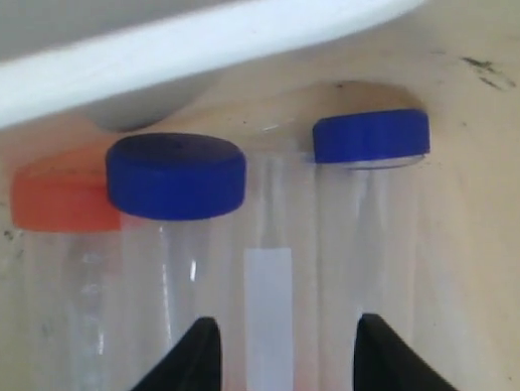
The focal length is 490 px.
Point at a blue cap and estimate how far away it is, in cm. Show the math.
Location: (169, 175)
Endpoints: (108, 176), (244, 176)
Size in the image = 244 - 108 = 136 px
Actual size: about 3.2 cm
Distance from the camera = focal length * actual size / size in the image = 490 * 3.2 / 136 = 11.5 cm
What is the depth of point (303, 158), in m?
0.156
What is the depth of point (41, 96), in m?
0.062
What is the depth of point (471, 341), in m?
0.175
